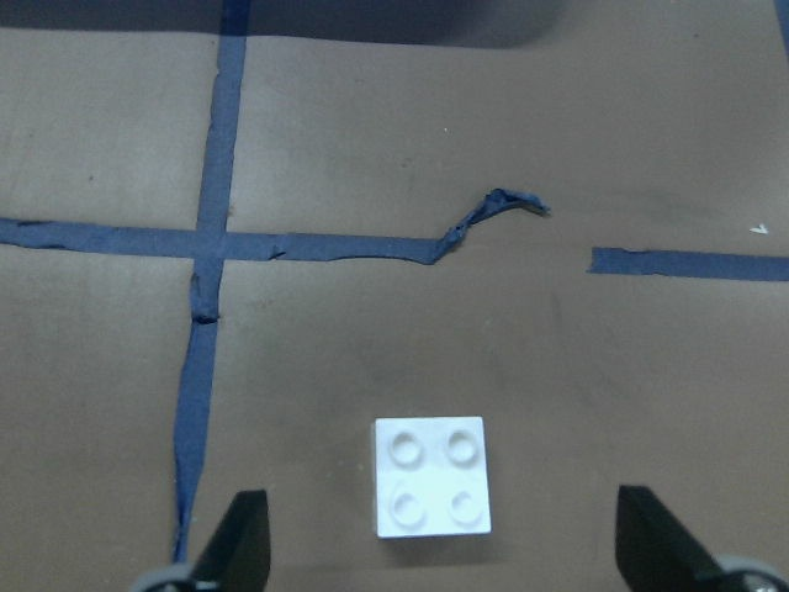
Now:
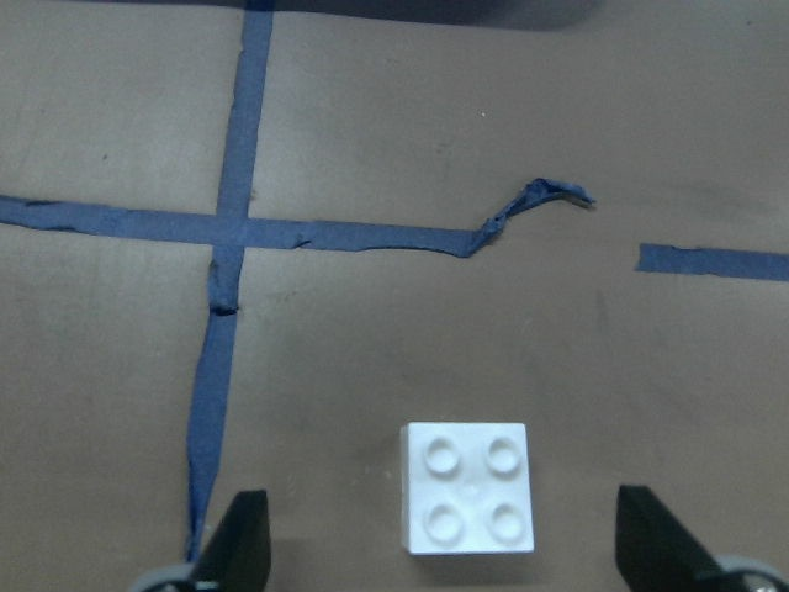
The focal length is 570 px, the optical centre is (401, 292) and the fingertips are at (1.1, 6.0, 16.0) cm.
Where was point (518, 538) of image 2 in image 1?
[476, 520]
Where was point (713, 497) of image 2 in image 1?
[660, 480]
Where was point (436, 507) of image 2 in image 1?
[401, 495]
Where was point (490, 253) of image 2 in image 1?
[452, 260]
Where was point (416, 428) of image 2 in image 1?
[382, 424]
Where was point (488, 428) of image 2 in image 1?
[448, 422]
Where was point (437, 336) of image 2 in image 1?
[403, 338]
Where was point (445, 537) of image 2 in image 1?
[410, 521]
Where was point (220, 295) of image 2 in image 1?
[201, 305]
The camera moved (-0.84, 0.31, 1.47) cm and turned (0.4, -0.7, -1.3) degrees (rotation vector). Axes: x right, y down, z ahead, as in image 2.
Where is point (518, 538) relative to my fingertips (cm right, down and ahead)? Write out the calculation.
Same point in image 1: (476, 520)
Lens distortion: small
With the camera's turn undone = (476, 520) rotated by (-0.4, 0.7, 1.3) degrees = (478, 527)
Shift in x = 478 - 518 = -40 px
Pixels from centre = 478 - 401 = 77 px
Depth = (focal length × move right - pixels from centre × move ahead) / shift = (570 × (-0.84) - 77 × 1.47) / (-40) = (-478.8 - 113.19) / (-40) = -591.99 / (-40) = 14.8 cm
Right of the camera = (x - centre x) × depth / focal length = (518 - 401) × 14.8 / 570 = 3.0 cm
Down from the camera = (y - centre y) × depth / focal length = (538 - 292) × 14.8 / 570 = 6.4 cm
From the fingertips = (right, down, depth) - fingertips = (3.0, 6.4, 14.8) - (1.1, 6.0, 16.0) = (1.9, 0.4, -1.2) cm
Between the fingers? yes
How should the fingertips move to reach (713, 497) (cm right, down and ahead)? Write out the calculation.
Same point in image 1: (660, 480)
Lens distortion: small
With the camera's turn undone = (660, 480) rotated by (-0.4, 0.7, 1.3) degrees = (665, 491)
Shift in x = 665 - 713 = -48 px
Pixels from centre = 665 - 401 = 264 px
Depth = (focal length × move right - pixels from centre × move ahead) / shift = (570 × (-0.84) - 264 × 1.47) / (-48) = (-478.8 - 388.08) / (-48) = -866.88 / (-48) = 18.1 cm
Right of the camera = (x - centre x) × depth / focal length = (713 - 401) × 18.1 / 570 = 9.9 cm
Down from the camera = (y - centre y) × depth / focal length = (497 - 292) × 18.1 / 570 = 6.5 cm
From the fingertips = (right, down, depth) - fingertips = (9.9, 6.5, 18.1) - (1.1, 6.0, 16.0) = (8.8, 0.5, 2.1) cm
Between the fingers? no
